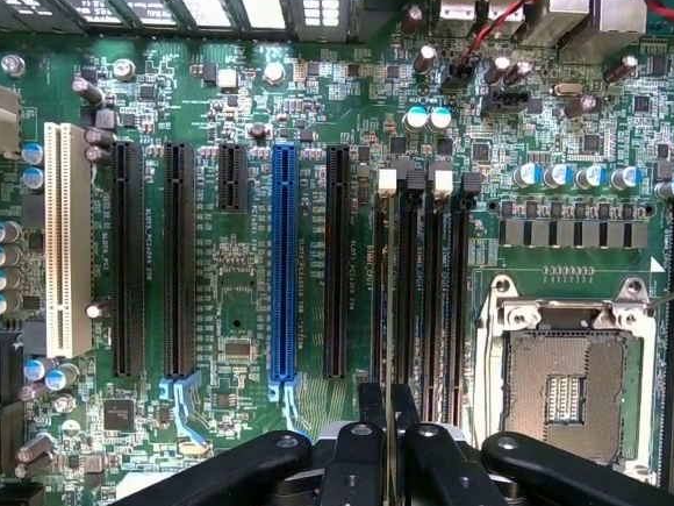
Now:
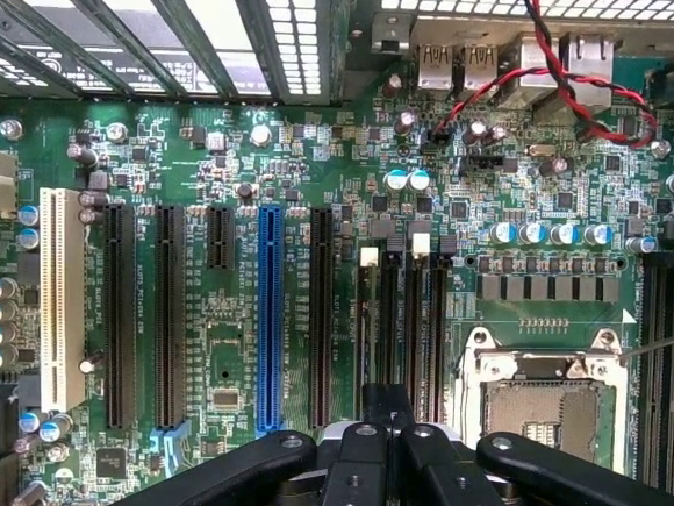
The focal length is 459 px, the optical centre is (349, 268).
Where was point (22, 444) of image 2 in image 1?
[28, 392]
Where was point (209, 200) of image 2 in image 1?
[221, 141]
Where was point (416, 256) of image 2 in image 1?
[438, 196]
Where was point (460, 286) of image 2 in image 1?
[482, 232]
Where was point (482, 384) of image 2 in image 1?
[505, 333]
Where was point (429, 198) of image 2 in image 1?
[450, 139]
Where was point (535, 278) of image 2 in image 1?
[560, 223]
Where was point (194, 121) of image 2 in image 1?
[205, 58]
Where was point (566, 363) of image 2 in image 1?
[592, 313]
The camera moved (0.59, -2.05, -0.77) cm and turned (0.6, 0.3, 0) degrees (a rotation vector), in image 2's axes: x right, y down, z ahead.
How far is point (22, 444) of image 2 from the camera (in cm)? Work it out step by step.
Match in image 1: (28, 392)
Lens distortion: small
Corrected for the turn = (28, 392) rotated by (-0.6, -0.3, 0) degrees = (23, 398)
Disparity in y = 398 - 444 = -46 px
Pixels from centre = 398 - 268 = 130 px
Depth = (focal length * move down - pixels from centre * move ahead) / disparity = (459 * (-2.05) - 130 * (-0.77)) / (-46) = (-940.95 - (-100.1)) / (-46) = -840.85 / (-46) = 18.3 cm
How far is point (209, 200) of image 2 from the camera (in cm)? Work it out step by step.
Match in image 1: (221, 141)
Lens distortion: small
Corrected for the turn = (221, 141) rotated by (-0.6, -0.3, 0) degrees = (219, 146)
Disparity in y = 146 - 200 = -54 px
Pixels from centre = 146 - 268 = -122 px
Depth = (focal length * move down - pixels from centre * move ahead) / disparity = (459 * (-2.05) - (-122) * (-0.77)) / (-54) = (-940.95 - 93.94) / (-54) = -1034.89 / (-54) = 19.2 cm
